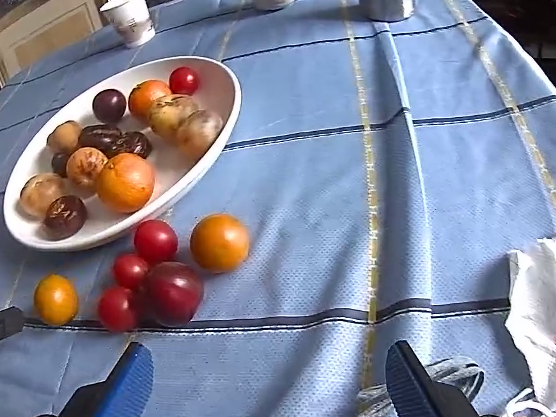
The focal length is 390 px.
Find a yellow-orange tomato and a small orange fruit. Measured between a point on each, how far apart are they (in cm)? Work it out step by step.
Yellow-orange tomato: at (146, 93), depth ≈ 34.4 cm
Small orange fruit: at (124, 183), depth ≈ 27.4 cm
Gap across the image ≈ 10.0 cm
Depth gap = 34.4 − 27.4 = 7.0 cm
Straight-line distance = √(gap across the image² + depth gap²) = √(10.0² + 7.0²) = 12.2 cm
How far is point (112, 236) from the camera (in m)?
0.265
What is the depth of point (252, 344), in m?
0.225
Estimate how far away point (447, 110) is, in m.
0.292
